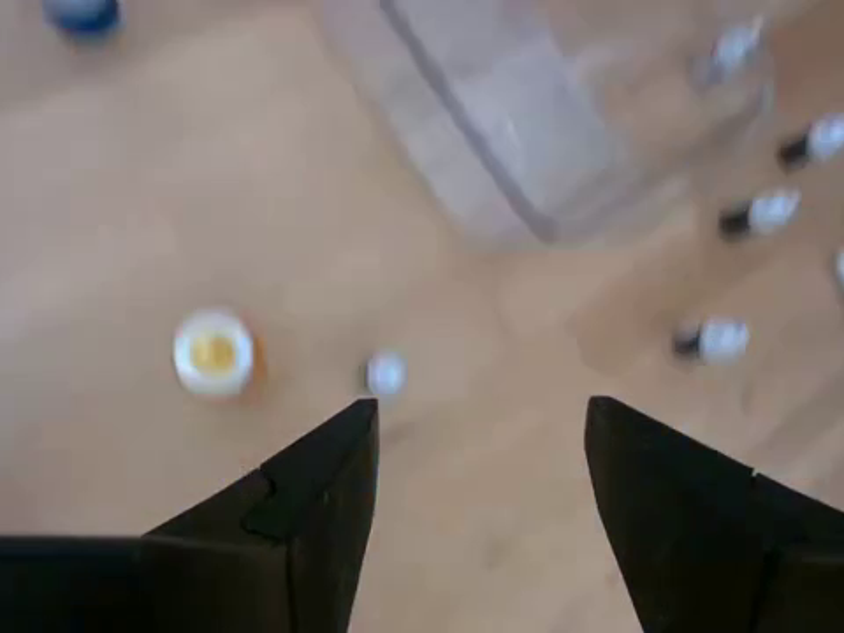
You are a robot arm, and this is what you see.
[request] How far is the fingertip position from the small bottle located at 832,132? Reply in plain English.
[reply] Distance is 0.401 m.
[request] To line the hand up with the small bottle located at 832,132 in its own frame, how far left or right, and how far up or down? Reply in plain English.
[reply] Move 0.265 m right and 0.046 m up.
